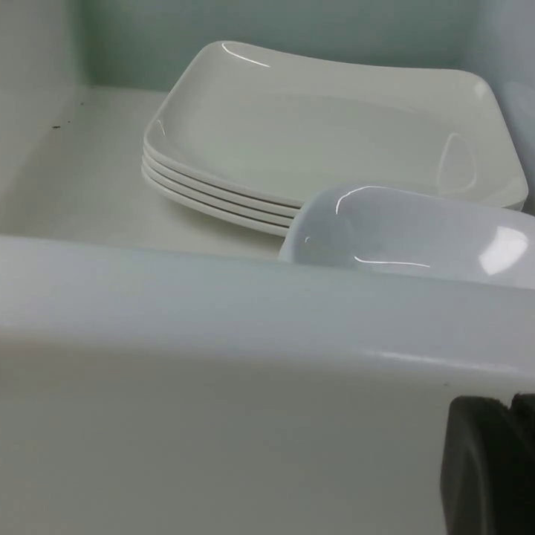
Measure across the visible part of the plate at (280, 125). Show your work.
True size: about 23.8 cm
Opposite edges: (158, 111), (517, 156)
Size in the image = sqrt((517 - 158)^2 + (156 - 111)^2) = 362 px
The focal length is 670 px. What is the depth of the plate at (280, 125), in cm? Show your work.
Distance from the camera = focal length * true size / size in the image = 670 * 23.8 / 362 = 44.0 cm
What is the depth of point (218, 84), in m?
0.513
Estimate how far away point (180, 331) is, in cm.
11.9
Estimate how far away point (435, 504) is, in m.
0.146
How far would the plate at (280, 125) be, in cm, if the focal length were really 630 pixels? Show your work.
Distance from the camera = focal length * true size / size in the image = 630 * 23.8 / 362 = 41.4 cm
